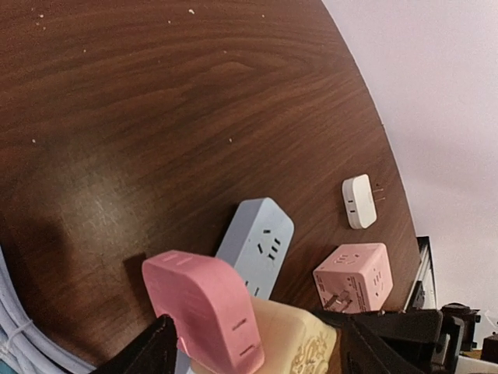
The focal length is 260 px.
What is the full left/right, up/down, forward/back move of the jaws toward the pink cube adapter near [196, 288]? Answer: left by 2.1 cm, then up by 2.4 cm, then back by 0.0 cm
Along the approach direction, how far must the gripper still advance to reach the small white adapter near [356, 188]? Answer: 22.0 cm
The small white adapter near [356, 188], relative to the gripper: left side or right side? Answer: right
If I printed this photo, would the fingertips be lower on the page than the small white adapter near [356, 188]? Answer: yes
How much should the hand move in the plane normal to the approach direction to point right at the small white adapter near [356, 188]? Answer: right by 12.1 cm, then down by 3.3 cm
